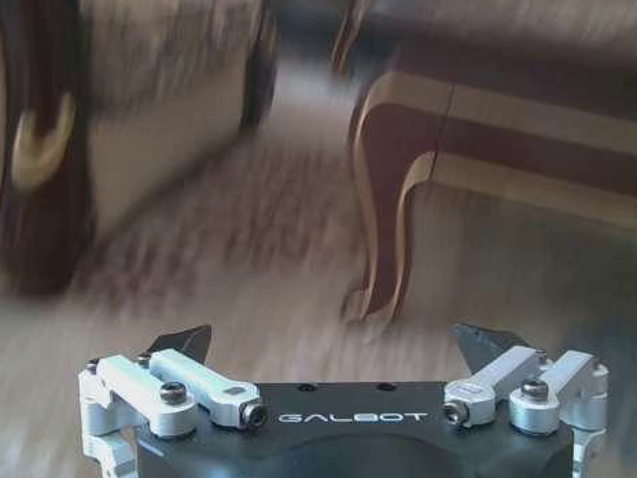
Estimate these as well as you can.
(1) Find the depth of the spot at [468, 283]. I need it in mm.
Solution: 1007 millimeters
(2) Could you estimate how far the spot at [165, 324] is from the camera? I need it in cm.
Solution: 77.6 centimeters
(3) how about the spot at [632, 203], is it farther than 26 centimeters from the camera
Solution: yes
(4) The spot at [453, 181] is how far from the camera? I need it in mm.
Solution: 649 millimeters
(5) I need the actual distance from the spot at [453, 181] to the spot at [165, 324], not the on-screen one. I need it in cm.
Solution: 44.5 centimeters
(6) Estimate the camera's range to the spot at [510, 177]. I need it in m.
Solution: 0.625 meters
